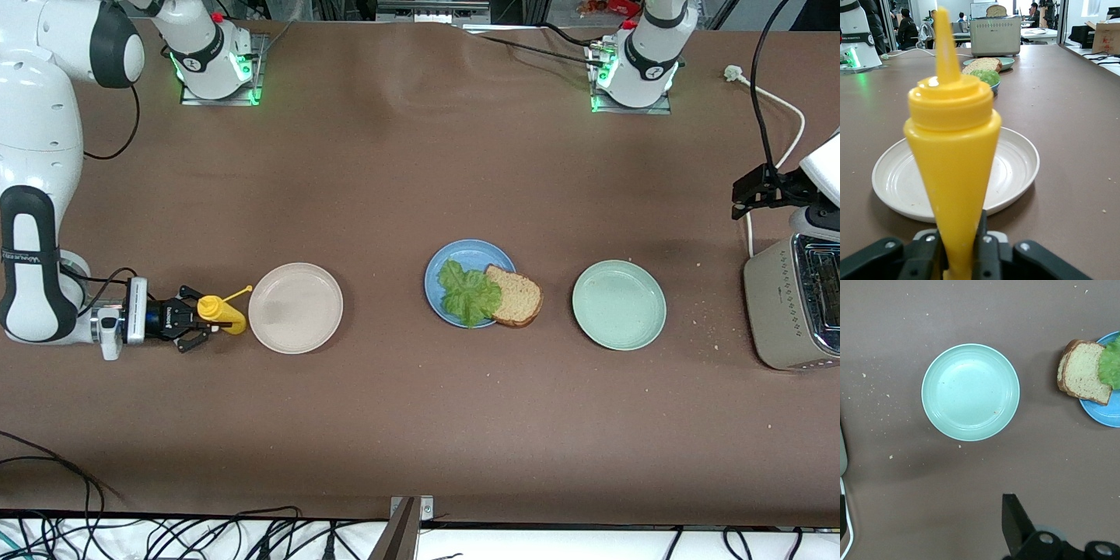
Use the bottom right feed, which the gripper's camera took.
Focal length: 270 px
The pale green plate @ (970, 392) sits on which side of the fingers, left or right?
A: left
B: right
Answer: B
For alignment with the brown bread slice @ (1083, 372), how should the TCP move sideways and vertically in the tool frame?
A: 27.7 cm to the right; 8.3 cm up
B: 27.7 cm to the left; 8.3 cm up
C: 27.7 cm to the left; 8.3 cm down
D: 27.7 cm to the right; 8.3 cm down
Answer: A
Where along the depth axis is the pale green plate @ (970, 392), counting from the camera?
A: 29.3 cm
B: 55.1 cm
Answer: B
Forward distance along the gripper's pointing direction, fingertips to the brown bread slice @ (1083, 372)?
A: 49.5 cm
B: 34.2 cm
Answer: B
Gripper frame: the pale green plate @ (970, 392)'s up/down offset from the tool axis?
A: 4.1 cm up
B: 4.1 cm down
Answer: A
